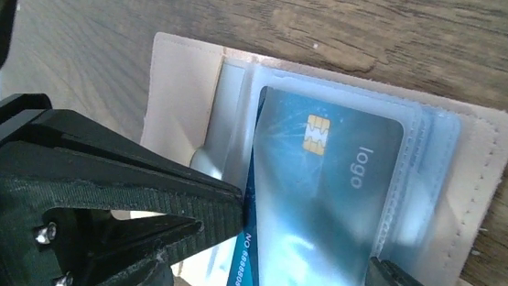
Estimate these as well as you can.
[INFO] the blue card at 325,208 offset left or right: right 17 millimeters
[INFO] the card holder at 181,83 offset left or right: left 41 millimeters
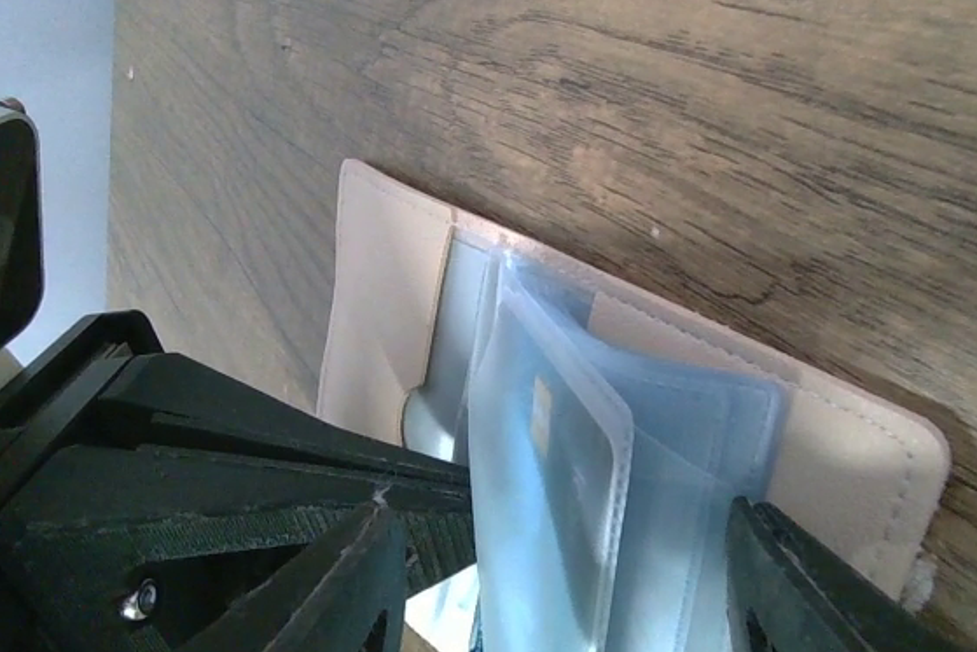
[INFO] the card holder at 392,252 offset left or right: left 43 millimeters
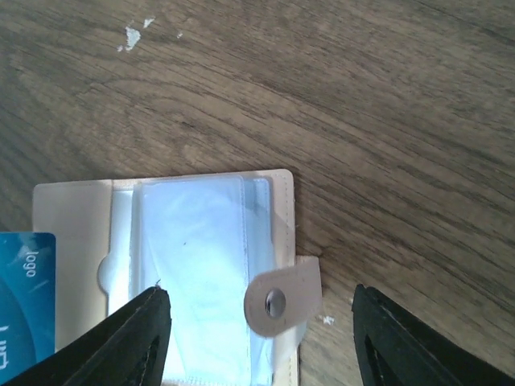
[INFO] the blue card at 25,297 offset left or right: left 104 millimeters
